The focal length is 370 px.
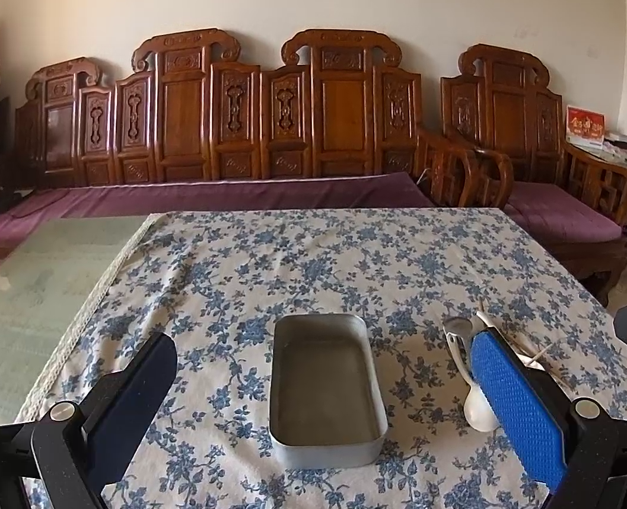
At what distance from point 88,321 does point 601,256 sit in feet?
5.295

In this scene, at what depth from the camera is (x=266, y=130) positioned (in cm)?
149.7

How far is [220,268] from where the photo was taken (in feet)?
2.312

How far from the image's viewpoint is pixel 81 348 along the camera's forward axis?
1.600ft

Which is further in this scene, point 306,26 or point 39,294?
point 306,26

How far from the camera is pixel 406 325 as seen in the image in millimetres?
562

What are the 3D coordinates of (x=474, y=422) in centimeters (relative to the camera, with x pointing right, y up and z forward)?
(19.3, -20.7, 38.0)

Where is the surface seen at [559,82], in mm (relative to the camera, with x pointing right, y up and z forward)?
(1303, 892, 1451)

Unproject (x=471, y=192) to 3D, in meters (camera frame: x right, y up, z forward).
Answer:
(0.484, 0.186, 1.030)

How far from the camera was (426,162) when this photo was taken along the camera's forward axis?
4.653 ft

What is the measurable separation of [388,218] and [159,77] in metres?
1.239

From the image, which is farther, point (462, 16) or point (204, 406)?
point (462, 16)

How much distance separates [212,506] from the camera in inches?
12.00

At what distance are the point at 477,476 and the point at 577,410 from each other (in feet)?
1.170

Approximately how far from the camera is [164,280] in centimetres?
66.3

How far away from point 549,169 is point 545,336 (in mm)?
1420

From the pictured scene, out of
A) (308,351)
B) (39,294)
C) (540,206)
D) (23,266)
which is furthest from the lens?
(540,206)

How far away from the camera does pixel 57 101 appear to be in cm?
140.8

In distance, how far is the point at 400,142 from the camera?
5.002 feet

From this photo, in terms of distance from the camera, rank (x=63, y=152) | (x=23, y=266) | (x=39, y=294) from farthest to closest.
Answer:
(x=63, y=152)
(x=23, y=266)
(x=39, y=294)

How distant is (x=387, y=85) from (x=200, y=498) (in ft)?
5.165

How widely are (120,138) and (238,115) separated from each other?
592mm
